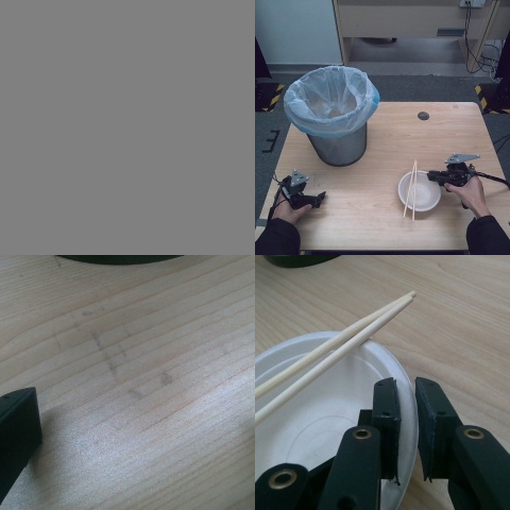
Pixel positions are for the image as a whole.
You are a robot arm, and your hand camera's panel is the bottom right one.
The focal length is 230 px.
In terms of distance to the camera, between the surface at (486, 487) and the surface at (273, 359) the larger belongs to the surface at (273, 359).
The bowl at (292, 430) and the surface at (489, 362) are 14.4 cm apart.
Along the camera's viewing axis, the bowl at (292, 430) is 15.6 cm out.
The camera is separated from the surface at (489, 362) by 16.3 cm.
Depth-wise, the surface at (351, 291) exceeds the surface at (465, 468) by 18.5 cm.
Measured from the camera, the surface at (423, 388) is 9.4 cm away.
